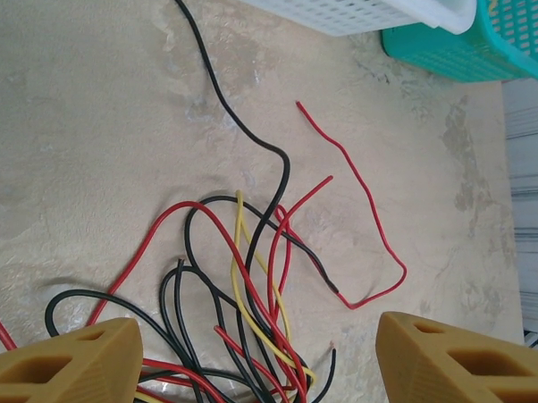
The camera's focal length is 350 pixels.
Q1. Is the teal basket at (500, 48) to the gripper's left or to its right?
A1. right

Q2. Should the gripper go up or down in the onboard camera view so it's aimed squarely at the teal basket at (500, 48)?
A2. up

Q3. What lateral and vertical jog brings the TCP onto the line toward the white basket at (339, 12) (centimetres)?
A3. right 6.0 cm / up 8.5 cm

Q4. How deep is the white basket at (339, 12) relative to the fingertips, in the gripper's pointing direction (centimetres)?
A4. roughly 21.5 cm

